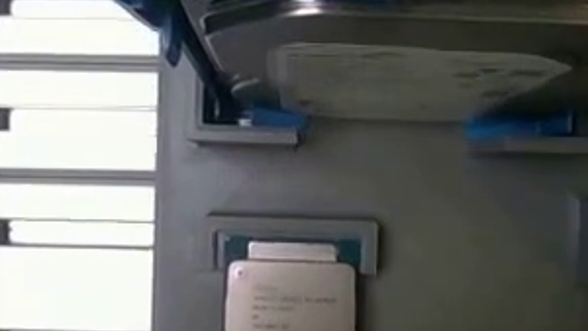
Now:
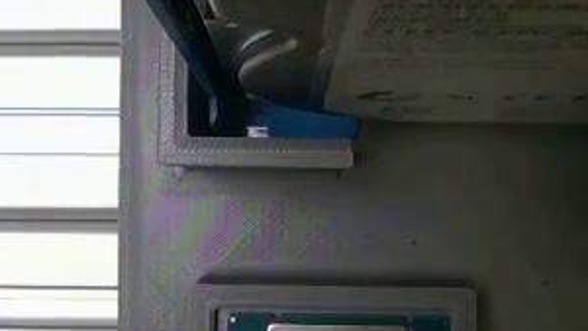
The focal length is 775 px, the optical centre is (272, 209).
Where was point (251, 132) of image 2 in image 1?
[241, 122]
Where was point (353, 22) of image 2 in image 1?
[278, 72]
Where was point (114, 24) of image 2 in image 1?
[154, 52]
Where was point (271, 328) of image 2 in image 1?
[251, 244]
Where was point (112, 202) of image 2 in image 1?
[151, 166]
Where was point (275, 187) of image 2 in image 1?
[255, 156]
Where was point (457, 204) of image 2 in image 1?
[369, 169]
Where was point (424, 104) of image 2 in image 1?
[337, 106]
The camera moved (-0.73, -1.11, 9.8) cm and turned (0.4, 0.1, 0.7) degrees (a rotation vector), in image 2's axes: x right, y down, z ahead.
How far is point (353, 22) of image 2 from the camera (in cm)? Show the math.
Same point in image 1: (278, 72)
Lens distortion: small
Corrected for the turn = (278, 72) rotated by (-0.4, -0.1, -0.7) degrees = (275, 78)
Shift in x = 275 - 353 = -78 px
Pixels from centre = 275 - 272 = 3 px
Depth = (focal length * move right - pixels from centre * move ahead) / shift = (775 * (-0.73) - 3 * 9.8) / (-78) = (-565.75 - 29.4) / (-78) = -595.15 / (-78) = 7.6 cm
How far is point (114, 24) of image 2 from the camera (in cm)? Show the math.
Same point in image 1: (154, 52)
Lens distortion: small
Corrected for the turn = (154, 52) rotated by (-0.4, -0.1, -0.7) degrees = (151, 59)
Shift in x = 151 - 114 = 37 px
Pixels from centre = 151 - 272 = -121 px
Depth = (focal length * move right - pixels from centre * move ahead) / shift = (775 * (-0.73) - (-121) * 9.8) / 37 = (-565.75 - (-1185.8)) / 37 = 620.05 / 37 = 16.8 cm
